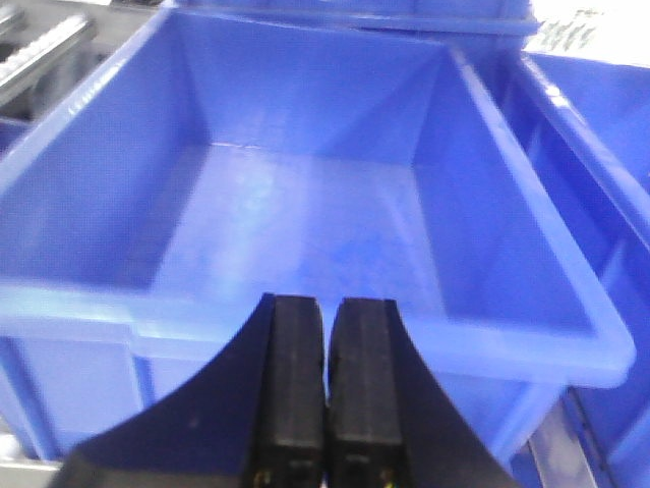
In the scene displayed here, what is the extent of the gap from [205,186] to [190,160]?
64 mm

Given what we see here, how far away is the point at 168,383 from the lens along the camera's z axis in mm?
280

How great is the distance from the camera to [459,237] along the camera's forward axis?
0.468 meters

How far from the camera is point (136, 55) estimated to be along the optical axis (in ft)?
1.561

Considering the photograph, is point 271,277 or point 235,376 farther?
point 271,277

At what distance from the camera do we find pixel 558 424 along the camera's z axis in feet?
1.283

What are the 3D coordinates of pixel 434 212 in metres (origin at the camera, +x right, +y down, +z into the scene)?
(0.121, -0.035, 0.560)

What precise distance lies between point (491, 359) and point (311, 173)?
17.66 inches

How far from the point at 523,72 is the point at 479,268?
281 mm

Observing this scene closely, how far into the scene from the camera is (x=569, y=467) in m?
0.366

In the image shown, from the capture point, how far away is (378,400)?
0.084 meters

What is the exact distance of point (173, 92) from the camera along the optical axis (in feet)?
1.939

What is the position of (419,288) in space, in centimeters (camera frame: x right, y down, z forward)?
(9.4, 4.4, 50.4)

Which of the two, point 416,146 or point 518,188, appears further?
point 416,146

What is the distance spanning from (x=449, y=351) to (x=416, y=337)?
1.6 centimetres

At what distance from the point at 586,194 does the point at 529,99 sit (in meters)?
0.163

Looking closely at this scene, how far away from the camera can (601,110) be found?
64.4 centimetres

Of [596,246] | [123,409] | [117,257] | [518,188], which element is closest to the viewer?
[123,409]

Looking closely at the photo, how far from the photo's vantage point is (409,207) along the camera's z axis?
24.26 inches

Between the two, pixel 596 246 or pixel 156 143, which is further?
pixel 156 143

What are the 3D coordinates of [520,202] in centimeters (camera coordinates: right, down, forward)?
(13.6, -2.9, 35.5)

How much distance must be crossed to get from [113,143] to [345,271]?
248 mm

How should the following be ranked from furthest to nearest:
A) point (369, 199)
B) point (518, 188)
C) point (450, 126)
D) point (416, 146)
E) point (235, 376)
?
1. point (416, 146)
2. point (369, 199)
3. point (450, 126)
4. point (518, 188)
5. point (235, 376)
